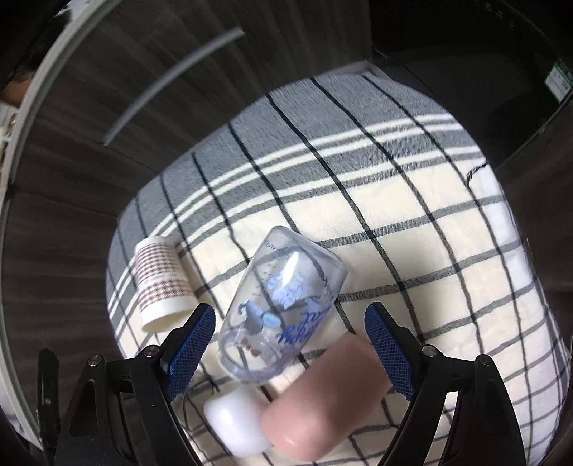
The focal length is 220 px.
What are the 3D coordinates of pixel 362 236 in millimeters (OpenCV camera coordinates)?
(65, -10, 192)

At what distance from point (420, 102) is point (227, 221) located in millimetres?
265

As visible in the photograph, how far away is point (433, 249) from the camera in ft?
0.56

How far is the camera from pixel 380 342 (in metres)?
0.09

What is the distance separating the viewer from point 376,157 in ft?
0.64

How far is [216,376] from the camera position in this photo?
21.8cm

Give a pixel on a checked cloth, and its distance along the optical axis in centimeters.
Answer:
[412, 222], 18.0 centimeters

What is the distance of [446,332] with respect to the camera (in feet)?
0.52

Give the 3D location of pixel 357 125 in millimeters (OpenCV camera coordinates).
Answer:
(71, -128, 202)

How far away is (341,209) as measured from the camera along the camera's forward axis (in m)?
0.20

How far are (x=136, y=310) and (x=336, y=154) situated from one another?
1.122 ft

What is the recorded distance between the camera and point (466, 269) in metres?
0.16

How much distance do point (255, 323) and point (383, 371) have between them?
0.10 metres

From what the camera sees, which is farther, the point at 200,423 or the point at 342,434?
the point at 200,423

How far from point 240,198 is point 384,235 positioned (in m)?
0.15

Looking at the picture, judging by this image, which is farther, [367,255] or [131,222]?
[131,222]

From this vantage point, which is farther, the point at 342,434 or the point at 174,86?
the point at 174,86

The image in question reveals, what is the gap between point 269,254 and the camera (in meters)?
0.15
